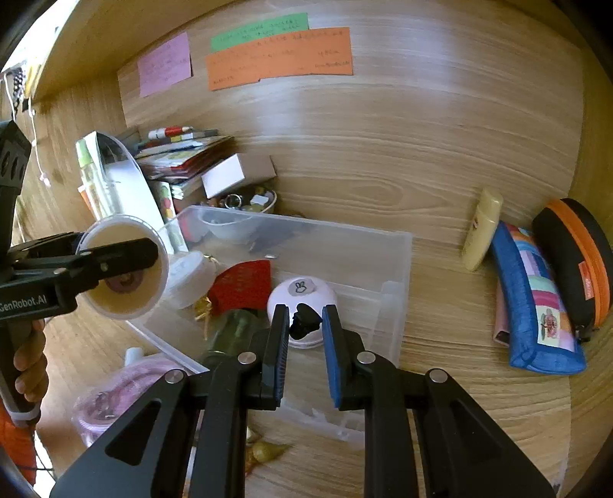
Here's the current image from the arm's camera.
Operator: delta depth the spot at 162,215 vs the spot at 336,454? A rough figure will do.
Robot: Approx. 7 inches.
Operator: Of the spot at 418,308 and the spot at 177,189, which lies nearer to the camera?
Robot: The spot at 418,308.
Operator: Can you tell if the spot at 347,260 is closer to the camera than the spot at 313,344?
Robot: No.
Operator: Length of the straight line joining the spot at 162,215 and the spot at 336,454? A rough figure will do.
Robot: Approx. 14 inches.
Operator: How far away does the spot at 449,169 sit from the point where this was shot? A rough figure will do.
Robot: Approx. 9 inches.
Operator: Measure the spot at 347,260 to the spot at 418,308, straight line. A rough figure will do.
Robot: Approx. 4 inches.
